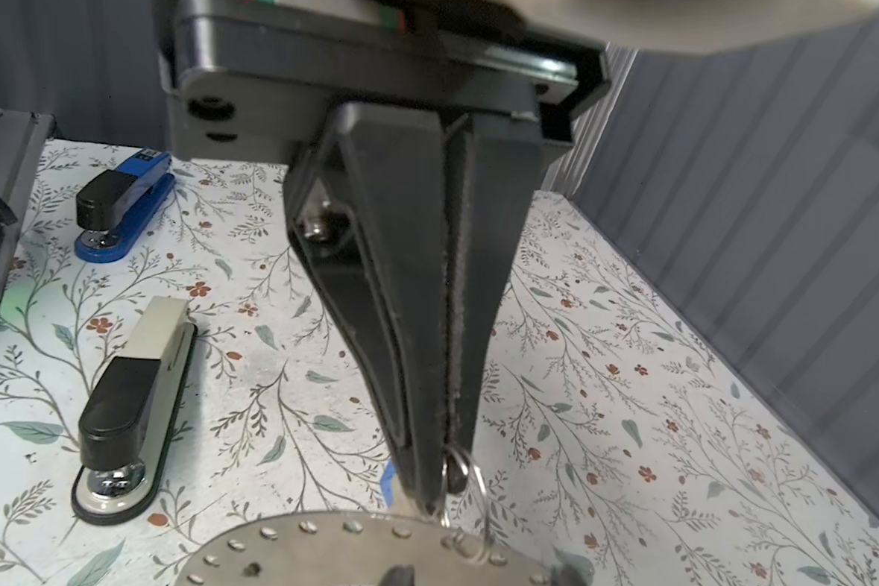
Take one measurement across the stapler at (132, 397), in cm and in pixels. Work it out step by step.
Real size ~ 14.7 cm
Endpoints: (100, 524), (159, 297)
Size in the image = sqrt((159 - 100)**2 + (524 - 297)**2) = 235 px
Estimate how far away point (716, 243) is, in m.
0.695
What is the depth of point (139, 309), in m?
0.405
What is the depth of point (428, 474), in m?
0.112
